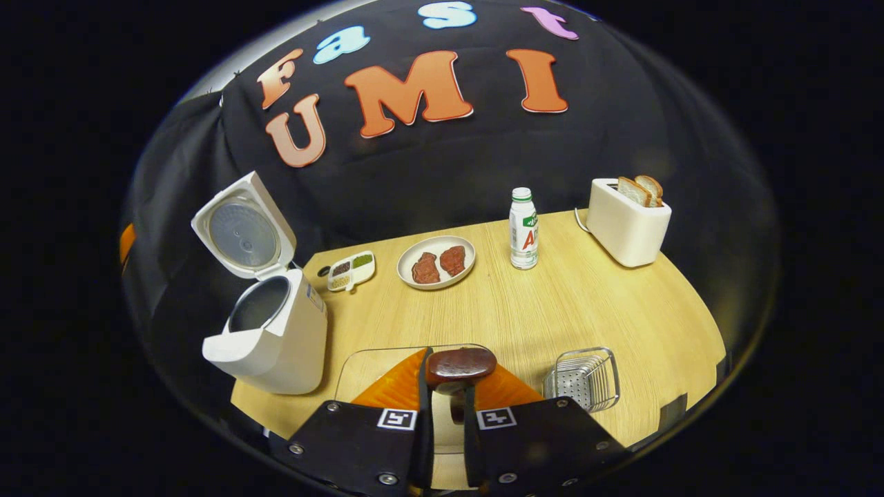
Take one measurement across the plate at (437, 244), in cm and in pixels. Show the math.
Physical size ≈ 21.0 cm
Opposite edges: (398, 272), (475, 253)
Size in pixels = √((475 − 398)² + (272 − 253)²) = 79 px
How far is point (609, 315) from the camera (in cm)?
30.5
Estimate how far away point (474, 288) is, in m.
0.479
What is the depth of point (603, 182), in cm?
41.8
